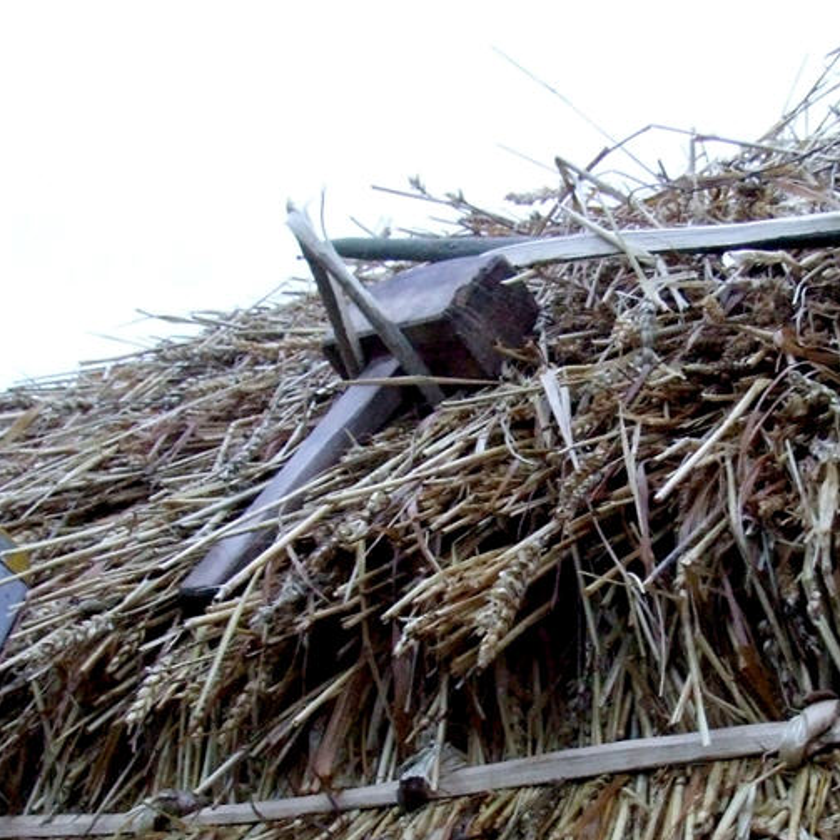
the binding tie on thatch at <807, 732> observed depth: 4 ft
